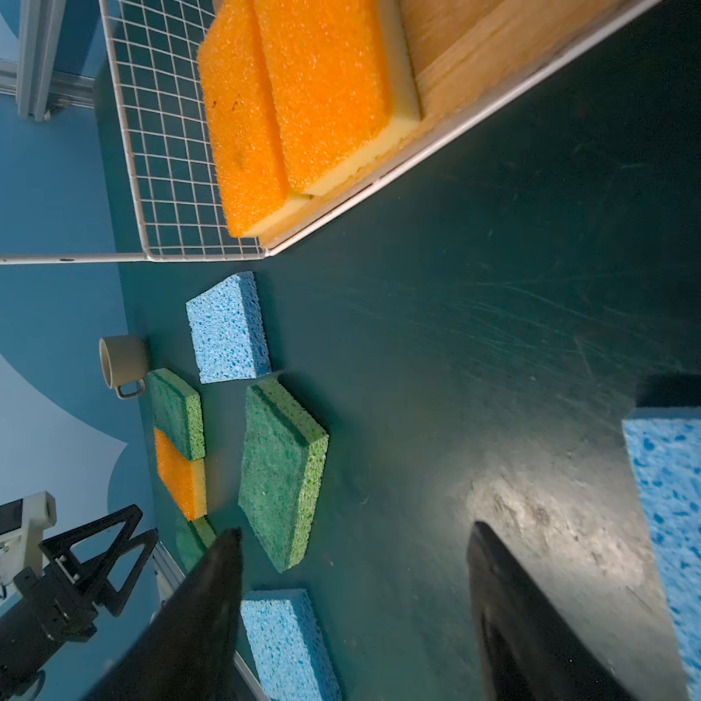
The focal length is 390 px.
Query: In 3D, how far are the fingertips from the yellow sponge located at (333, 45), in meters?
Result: 0.170
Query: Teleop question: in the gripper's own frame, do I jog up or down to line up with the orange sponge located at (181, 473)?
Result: down
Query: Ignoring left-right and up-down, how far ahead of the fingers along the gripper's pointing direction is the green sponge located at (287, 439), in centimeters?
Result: 13.2
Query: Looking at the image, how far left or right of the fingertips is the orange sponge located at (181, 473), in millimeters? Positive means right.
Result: -186
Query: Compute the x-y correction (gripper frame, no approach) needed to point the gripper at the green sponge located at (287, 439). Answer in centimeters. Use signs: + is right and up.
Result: [-3.7, -7.9]
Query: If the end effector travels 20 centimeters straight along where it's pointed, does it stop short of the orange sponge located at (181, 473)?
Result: Yes
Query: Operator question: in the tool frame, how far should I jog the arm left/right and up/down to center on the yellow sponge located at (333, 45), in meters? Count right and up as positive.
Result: [-0.005, 0.114]
